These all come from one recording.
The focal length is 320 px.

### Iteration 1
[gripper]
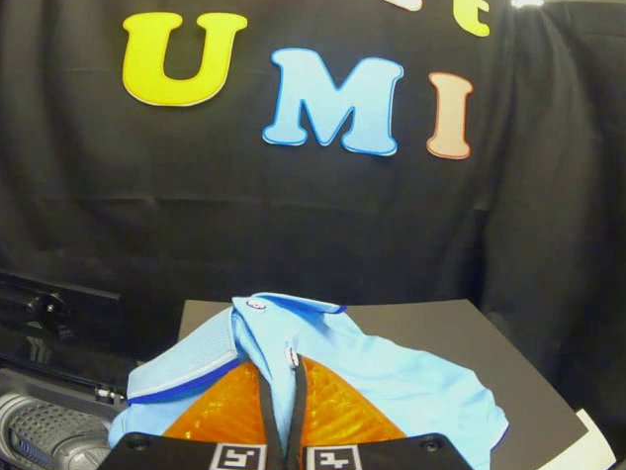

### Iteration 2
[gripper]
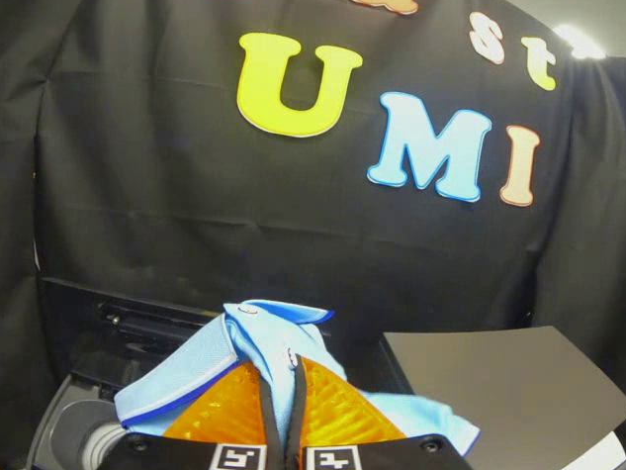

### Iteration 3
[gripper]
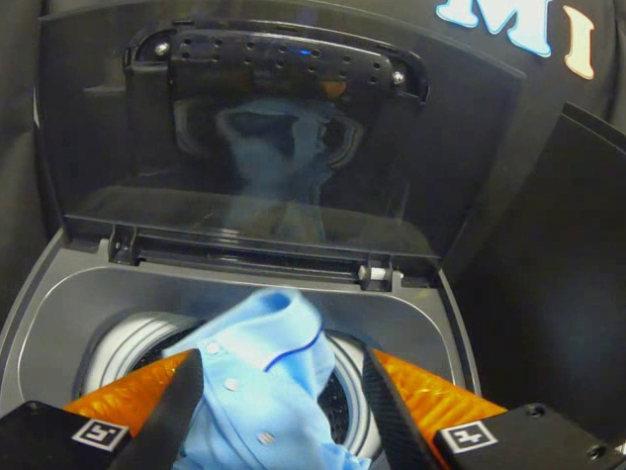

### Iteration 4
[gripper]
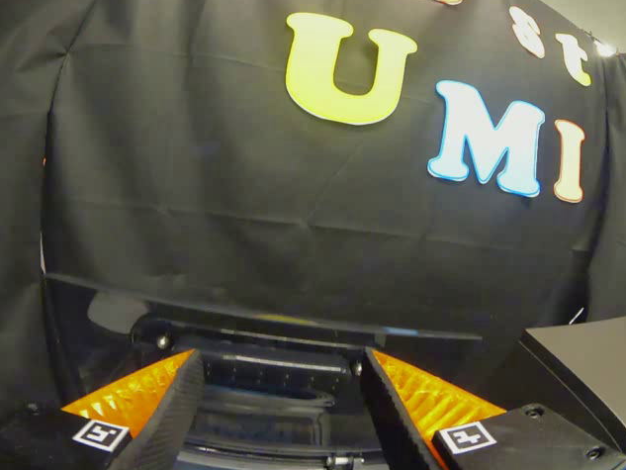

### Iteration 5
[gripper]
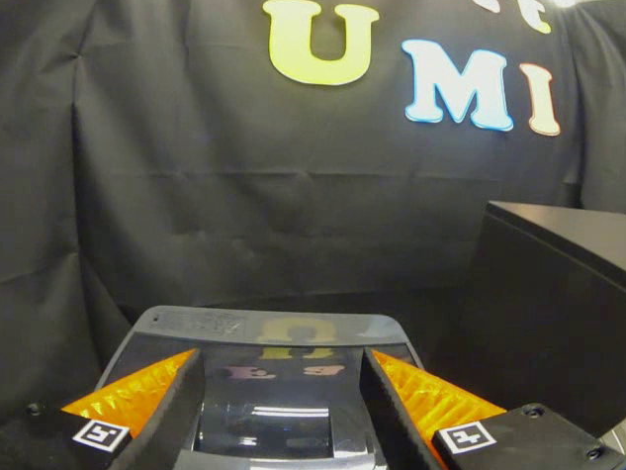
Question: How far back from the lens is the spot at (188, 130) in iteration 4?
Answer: Approximately 0.597 m.

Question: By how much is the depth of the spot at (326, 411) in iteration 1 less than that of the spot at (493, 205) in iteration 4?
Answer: 0.686 m.

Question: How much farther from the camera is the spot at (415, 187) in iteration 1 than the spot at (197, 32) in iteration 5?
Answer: 0.289 m.

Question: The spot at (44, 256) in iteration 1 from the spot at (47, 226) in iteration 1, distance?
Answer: Approximately 0.103 m.

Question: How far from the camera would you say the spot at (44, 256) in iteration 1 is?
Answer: Approximately 0.654 m.

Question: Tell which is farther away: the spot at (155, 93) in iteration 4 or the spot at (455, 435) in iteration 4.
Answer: The spot at (155, 93) in iteration 4.

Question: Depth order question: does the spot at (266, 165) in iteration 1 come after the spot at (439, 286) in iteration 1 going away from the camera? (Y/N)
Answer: N.

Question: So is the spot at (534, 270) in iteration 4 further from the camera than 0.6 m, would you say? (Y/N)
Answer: Y.

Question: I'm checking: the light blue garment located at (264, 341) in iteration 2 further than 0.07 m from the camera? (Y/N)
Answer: Y.

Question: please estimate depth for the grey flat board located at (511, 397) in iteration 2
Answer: Approximately 0.244 m.

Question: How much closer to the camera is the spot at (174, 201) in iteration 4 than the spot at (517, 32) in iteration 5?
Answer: 0.125 m.

